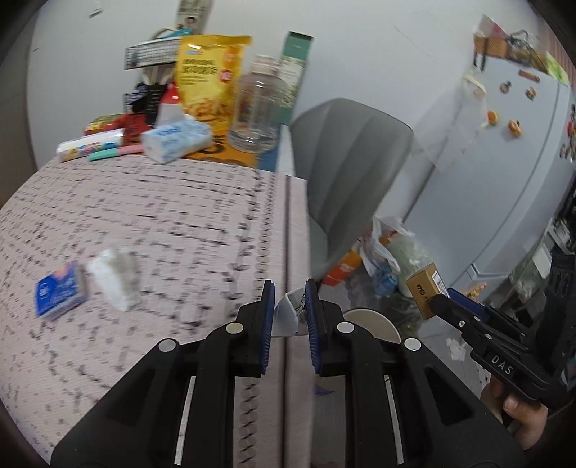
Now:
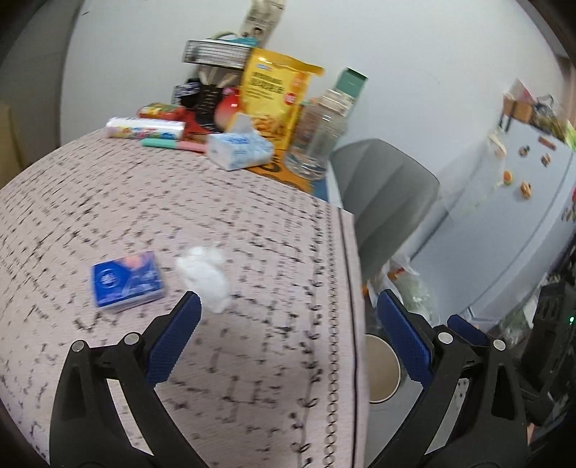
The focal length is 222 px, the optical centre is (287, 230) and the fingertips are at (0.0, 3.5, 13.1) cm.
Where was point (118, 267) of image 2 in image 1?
[51, 279]
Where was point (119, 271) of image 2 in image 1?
[52, 283]
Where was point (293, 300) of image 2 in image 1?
[208, 290]
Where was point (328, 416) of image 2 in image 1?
[242, 427]
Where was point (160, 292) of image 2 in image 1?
[79, 297]
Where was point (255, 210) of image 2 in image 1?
[183, 198]
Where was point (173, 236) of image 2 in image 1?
[100, 241]
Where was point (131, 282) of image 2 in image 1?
[56, 290]
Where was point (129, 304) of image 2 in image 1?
[59, 311]
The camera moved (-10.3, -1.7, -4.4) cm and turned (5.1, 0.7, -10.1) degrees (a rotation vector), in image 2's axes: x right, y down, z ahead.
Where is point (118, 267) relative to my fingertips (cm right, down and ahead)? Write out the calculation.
Match in image 1: (51, 279)
Lens distortion: too large to triangulate
Estimated depth ~ 16.8 cm
Right of the camera ~ -16.5 cm
Down from the camera ~ 3.6 cm
From the fingertips = (right, down, depth) - fingertips = (-16.5, 3.6, 16.8) - (0.0, 3.5, 13.1) = (-16.5, 0.1, 3.7) cm
Between the fingers? no
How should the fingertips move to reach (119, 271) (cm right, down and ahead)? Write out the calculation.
Match in image 1: (52, 283)
Lens distortion: too large to triangulate
Estimated depth ~ 16.5 cm
Right of the camera ~ -16.1 cm
Down from the camera ~ 3.9 cm
From the fingertips = (right, down, depth) - fingertips = (-16.1, 3.9, 16.5) - (0.0, 3.5, 13.1) = (-16.1, 0.4, 3.4) cm
Between the fingers? no
